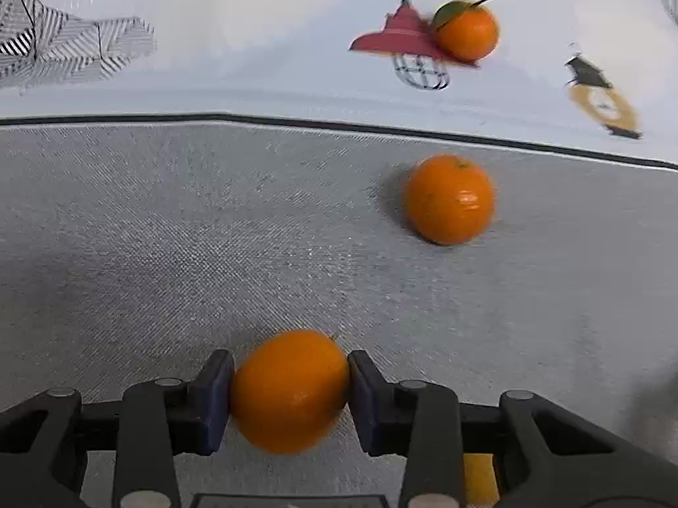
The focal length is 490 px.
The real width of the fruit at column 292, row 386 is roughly 3.6 centimeters.
